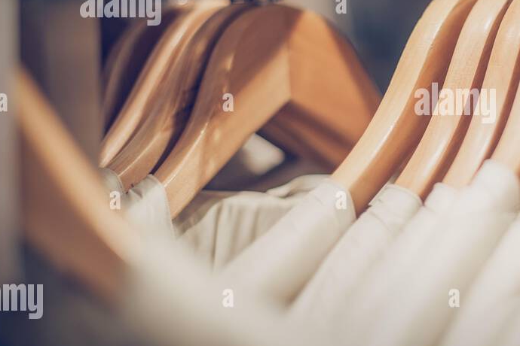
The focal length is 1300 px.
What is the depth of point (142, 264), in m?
0.57
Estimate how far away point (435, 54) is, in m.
0.75
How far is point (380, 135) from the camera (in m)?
0.73
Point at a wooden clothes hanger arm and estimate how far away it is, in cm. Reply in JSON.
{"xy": [67, 201], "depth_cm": 56.1}
